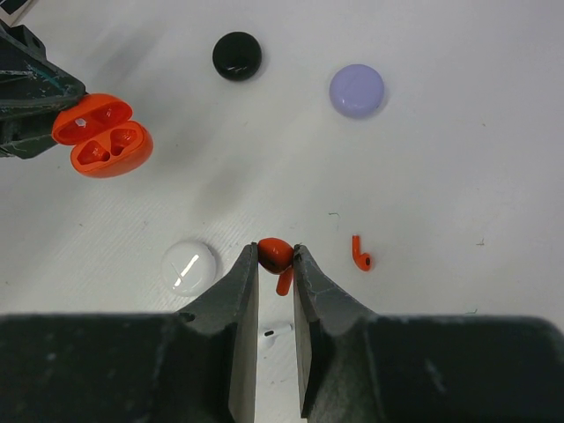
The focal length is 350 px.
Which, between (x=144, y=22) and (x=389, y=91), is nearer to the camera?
(x=389, y=91)

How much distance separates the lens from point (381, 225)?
11.78 inches

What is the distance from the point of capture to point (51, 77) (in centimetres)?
19.4

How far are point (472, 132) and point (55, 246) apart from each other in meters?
0.406

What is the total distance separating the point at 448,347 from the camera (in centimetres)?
3.3

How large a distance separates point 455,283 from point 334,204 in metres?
0.119

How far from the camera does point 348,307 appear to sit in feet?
0.266

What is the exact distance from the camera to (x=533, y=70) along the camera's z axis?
1.013 ft

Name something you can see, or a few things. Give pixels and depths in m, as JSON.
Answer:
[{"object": "red earbud", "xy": [275, 253], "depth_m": 0.141}]

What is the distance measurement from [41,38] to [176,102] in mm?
188

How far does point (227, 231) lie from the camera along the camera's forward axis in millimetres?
315

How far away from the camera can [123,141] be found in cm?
20.9

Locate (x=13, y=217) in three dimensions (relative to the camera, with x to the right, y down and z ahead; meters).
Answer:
(-0.271, 0.005, 0.344)

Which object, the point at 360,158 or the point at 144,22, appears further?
the point at 144,22

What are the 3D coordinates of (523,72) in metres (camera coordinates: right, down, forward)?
(0.220, -0.127, 0.310)

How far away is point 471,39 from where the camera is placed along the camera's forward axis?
322 millimetres
